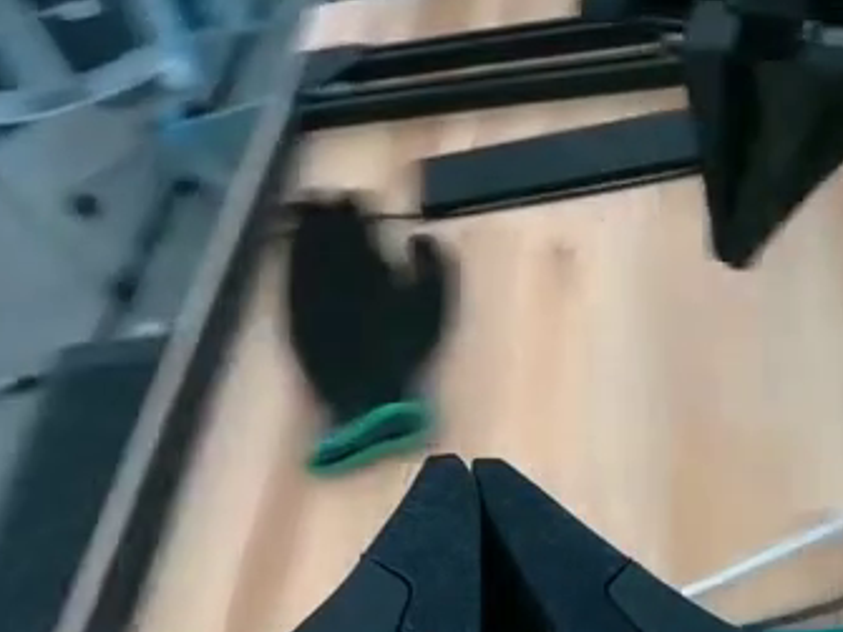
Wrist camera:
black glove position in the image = (368, 308)
